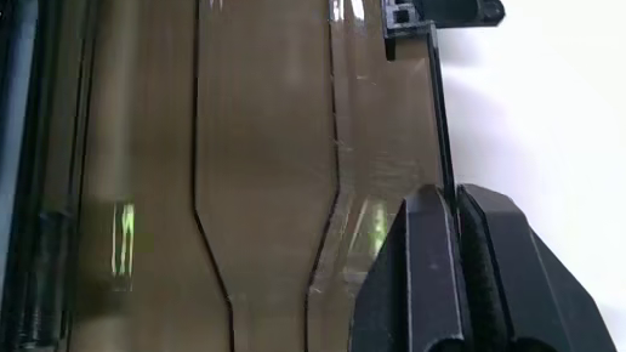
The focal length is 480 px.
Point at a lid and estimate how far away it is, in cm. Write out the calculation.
Location: (232, 137)
Edges: (24, 163), (449, 166)
Apparent span = √((449 − 24)² + (166 − 163)²) = 425 px
Actual span ≈ 10.3 cm
Depth = focal length × actual span ÷ apparent span = 480 × 10.3 ÷ 425 = 11.6 cm
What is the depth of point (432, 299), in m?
0.064
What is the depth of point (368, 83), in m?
0.127
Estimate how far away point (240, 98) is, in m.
0.129
